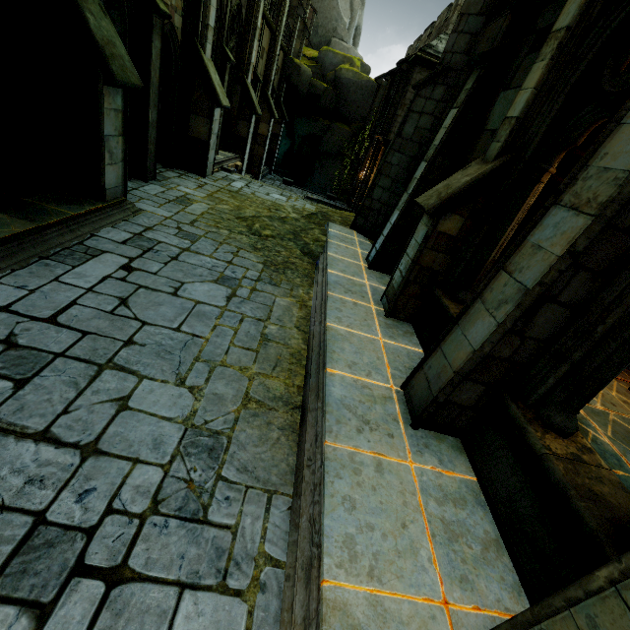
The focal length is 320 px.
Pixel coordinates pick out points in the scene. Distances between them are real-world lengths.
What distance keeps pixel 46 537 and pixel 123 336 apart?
2199mm

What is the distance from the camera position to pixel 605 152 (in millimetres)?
2643

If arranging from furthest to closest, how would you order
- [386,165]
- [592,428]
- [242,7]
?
[242,7]
[386,165]
[592,428]

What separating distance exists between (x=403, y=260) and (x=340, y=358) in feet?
8.50

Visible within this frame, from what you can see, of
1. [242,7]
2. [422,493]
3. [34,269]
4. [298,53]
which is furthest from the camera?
[298,53]

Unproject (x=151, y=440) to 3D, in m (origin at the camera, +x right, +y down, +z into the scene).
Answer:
(-1.51, 1.16, 2.90)

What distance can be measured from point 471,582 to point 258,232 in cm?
778

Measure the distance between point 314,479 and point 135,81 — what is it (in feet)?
23.8

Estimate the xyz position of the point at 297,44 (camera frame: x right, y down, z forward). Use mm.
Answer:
(-1540, -24153, 28156)

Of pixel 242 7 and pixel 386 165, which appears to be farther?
pixel 242 7

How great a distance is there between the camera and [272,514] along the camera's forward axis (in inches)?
106

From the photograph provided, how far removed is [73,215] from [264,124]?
19.1 meters

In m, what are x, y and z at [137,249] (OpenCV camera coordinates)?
(-3.22, -1.19, 5.71)

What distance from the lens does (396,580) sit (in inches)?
90.9

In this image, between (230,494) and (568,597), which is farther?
(230,494)

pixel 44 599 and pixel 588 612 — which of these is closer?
pixel 588 612

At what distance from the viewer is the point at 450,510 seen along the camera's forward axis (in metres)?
2.93

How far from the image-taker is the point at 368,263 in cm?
809

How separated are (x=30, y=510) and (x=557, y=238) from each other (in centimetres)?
466

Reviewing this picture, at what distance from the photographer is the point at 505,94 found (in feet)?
17.8

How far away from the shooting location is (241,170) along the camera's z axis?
16906 millimetres

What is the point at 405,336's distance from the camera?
552 centimetres

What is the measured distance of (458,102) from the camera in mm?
6418
